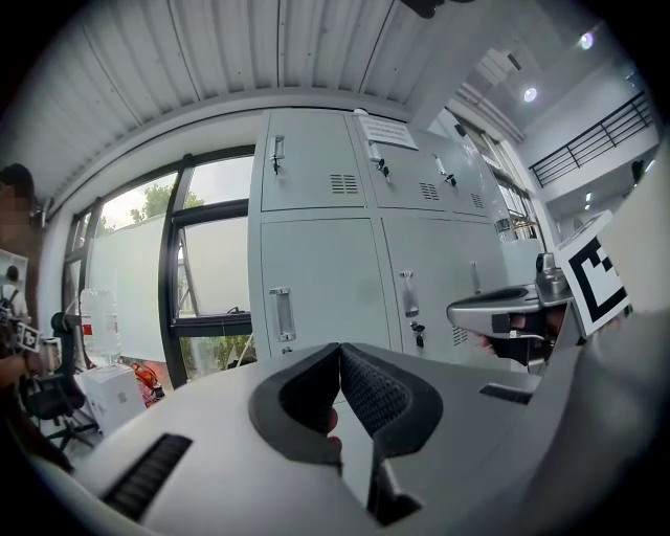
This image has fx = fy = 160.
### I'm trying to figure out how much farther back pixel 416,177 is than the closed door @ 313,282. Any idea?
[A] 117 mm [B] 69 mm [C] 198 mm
[A] 117 mm

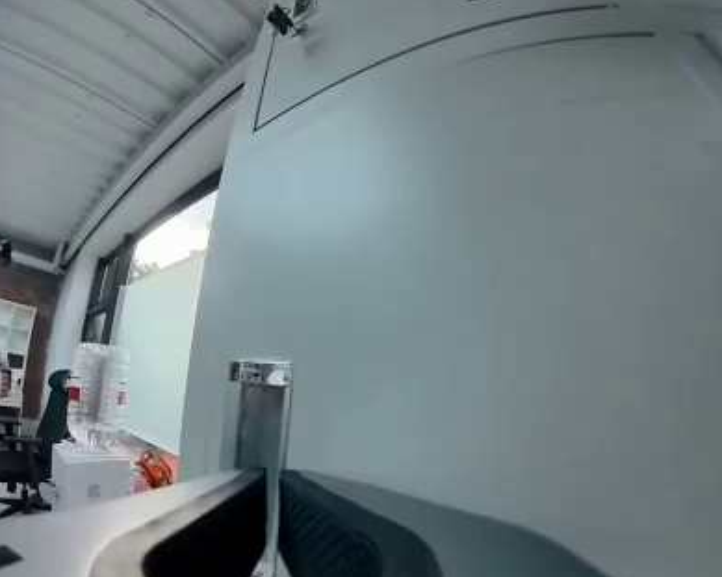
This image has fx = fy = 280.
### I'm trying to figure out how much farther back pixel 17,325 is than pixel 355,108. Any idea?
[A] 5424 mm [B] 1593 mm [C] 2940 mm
[B] 1593 mm

